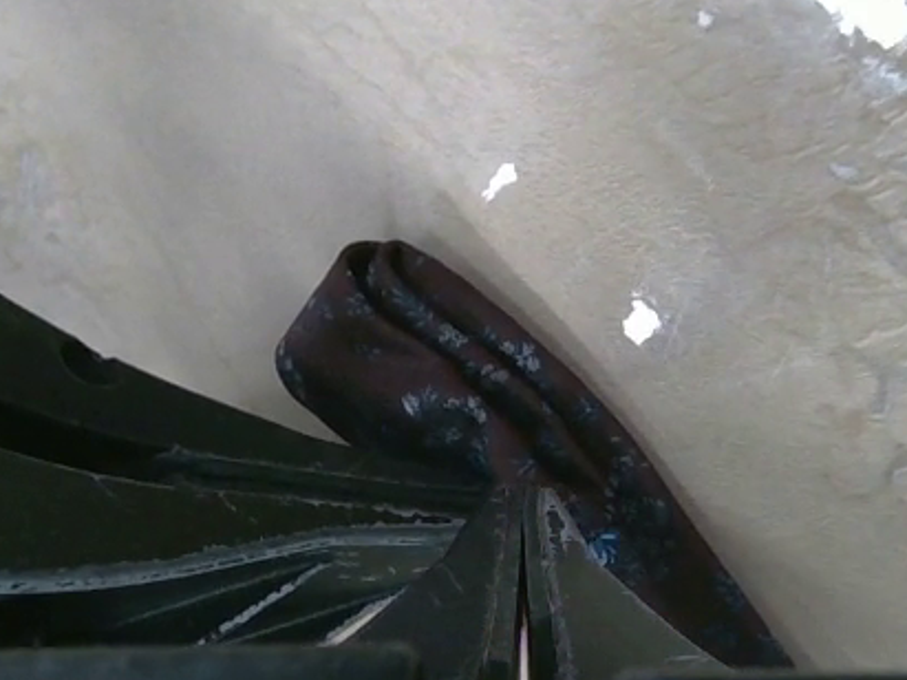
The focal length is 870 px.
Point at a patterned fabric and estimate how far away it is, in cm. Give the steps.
Pixel: (398, 354)
Edges: (314, 296), (744, 597)
Size in pixels = √((744 - 314)² + (597 - 296)²) = 525 px
Physical size ≈ 10.1 cm
Distance = focal length · physical size / size in pixels = 870 · 10.1 / 525 = 16.7 cm
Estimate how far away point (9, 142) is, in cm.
23.6
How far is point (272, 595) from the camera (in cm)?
13.9
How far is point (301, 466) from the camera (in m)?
0.147
